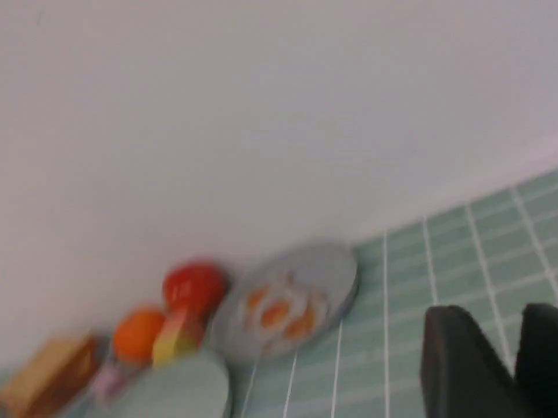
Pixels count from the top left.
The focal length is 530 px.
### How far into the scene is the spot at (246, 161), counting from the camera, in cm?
About 59.7 cm.

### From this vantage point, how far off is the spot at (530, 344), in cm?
I'd say 10.2 cm.

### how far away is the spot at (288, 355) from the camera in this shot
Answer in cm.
I'd estimate 52.4 cm.

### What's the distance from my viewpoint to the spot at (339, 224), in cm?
The spot at (339, 224) sits about 62.8 cm away.

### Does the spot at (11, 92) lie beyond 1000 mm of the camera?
Nope.

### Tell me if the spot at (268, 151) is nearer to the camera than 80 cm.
Yep.

